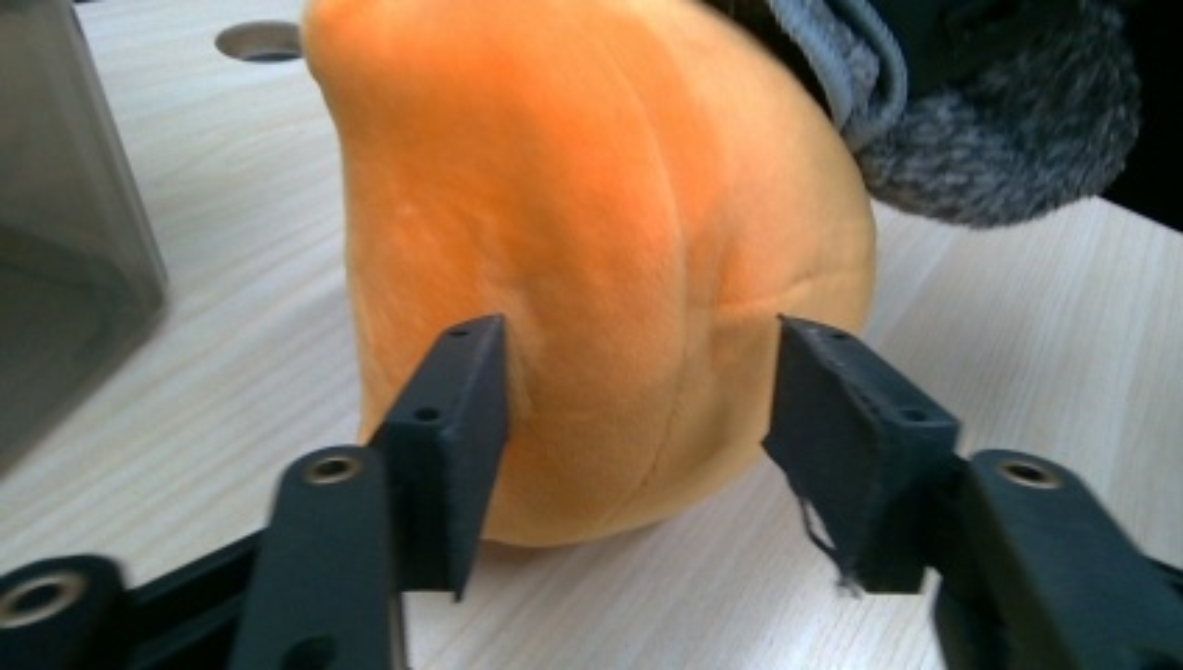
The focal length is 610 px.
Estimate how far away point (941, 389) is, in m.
0.219
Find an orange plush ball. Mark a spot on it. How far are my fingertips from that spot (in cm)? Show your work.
Where the fingertips would meet: pixel (643, 375), depth ≈ 11.4 cm
Orange plush ball: pixel (601, 252), depth ≈ 11.1 cm
Forward = object depth - fingertip depth = 11.1 - 11.4 = -0.3 cm
Right of the fingertips ≈ -0.8 cm
Down from the fingertips ≈ -2.2 cm
Total distance = √(forward² + right² + down²) = √((-0.3)² + (-0.8)² + (-2.2)²) = 2.4 cm
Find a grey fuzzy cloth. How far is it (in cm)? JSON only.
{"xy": [977, 127], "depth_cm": 13.8}
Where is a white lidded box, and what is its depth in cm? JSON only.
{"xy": [54, 252], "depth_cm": 14.6}
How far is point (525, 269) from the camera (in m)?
0.098
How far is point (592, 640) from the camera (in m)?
0.145
